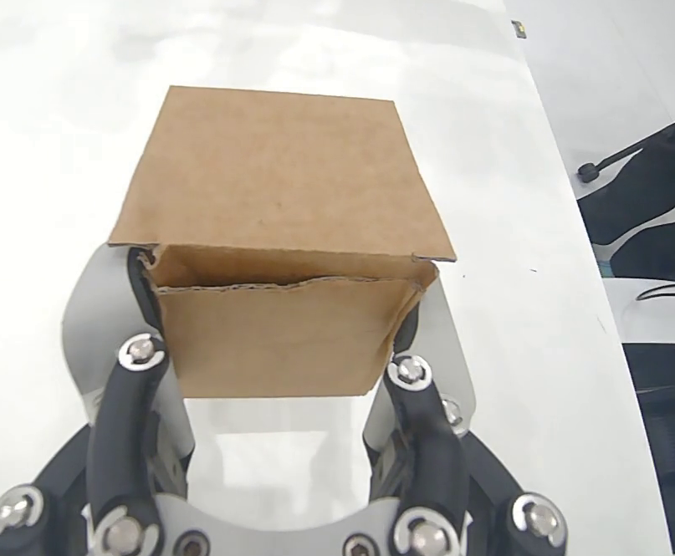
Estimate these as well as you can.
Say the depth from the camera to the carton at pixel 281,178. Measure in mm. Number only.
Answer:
111
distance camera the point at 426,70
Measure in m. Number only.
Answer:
0.389
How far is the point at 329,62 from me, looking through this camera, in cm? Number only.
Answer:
37.0
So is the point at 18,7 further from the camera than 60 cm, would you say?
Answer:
no
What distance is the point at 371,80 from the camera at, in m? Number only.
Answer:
0.369
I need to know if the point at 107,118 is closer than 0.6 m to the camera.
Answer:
yes
